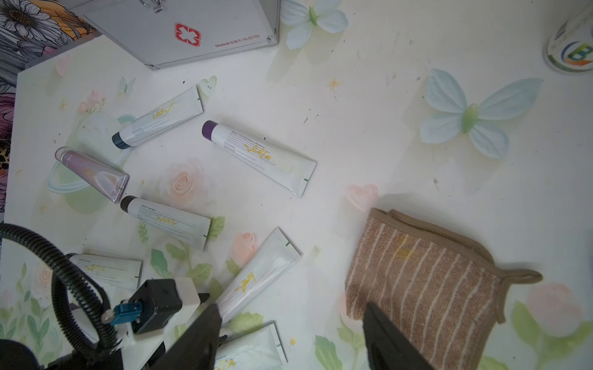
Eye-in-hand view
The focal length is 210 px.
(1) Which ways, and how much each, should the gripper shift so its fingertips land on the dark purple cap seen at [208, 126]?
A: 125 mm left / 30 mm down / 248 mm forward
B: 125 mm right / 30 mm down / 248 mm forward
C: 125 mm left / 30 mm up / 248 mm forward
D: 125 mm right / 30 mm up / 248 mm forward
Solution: C
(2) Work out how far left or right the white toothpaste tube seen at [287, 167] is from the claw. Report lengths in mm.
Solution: 9 mm left.
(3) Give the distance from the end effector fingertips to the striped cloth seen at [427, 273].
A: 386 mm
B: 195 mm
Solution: B
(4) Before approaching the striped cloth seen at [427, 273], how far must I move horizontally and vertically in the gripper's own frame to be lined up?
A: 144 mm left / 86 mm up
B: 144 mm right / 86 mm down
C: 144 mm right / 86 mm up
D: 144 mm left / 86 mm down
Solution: B
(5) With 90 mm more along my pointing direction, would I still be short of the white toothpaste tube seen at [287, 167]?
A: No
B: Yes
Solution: B
